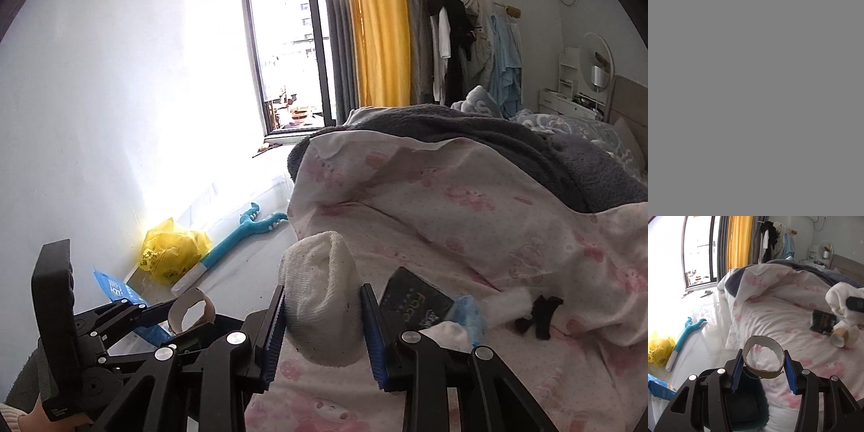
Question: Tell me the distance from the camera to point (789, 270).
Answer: 12.4 in

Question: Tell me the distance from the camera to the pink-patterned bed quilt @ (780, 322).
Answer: 10.7 in

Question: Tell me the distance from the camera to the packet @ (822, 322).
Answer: 8.8 in

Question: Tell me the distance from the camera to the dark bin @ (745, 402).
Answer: 16.3 in

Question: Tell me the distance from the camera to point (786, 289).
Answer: 14.1 in

